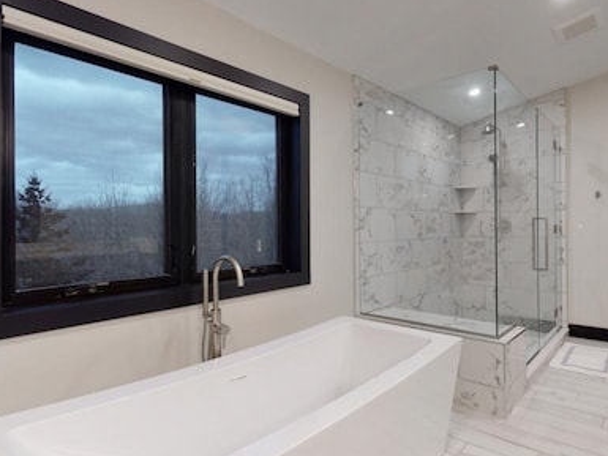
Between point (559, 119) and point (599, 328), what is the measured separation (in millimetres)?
2243

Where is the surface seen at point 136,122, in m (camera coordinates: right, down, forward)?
(-0.81, -0.54, 2.10)

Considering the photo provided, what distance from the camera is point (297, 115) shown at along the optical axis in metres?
2.60

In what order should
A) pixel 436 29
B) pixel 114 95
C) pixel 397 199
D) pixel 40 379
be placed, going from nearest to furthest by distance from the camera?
pixel 40 379, pixel 114 95, pixel 436 29, pixel 397 199

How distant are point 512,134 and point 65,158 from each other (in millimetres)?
3212

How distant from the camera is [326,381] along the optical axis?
2210 mm

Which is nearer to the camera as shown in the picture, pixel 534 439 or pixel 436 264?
pixel 534 439

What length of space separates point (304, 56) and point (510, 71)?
1850 millimetres

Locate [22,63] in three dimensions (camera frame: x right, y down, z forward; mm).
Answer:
(-1117, -678, 1794)

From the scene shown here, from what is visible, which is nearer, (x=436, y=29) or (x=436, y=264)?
(x=436, y=29)

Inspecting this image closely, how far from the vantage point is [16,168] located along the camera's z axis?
178 centimetres

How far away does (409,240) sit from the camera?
3463 mm

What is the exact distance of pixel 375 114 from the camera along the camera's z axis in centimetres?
316

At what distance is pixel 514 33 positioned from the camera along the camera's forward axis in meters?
2.50

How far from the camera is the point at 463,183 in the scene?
3836 mm

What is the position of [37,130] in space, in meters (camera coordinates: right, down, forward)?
(-1.09, -0.41, 1.83)

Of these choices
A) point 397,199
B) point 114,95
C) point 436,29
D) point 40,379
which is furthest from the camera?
point 397,199

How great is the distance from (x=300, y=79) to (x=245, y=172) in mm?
756

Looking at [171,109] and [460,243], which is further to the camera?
[460,243]

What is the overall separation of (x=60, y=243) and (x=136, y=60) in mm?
893

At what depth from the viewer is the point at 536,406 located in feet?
7.42

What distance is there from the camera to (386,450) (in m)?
1.49

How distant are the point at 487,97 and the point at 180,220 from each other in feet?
8.10
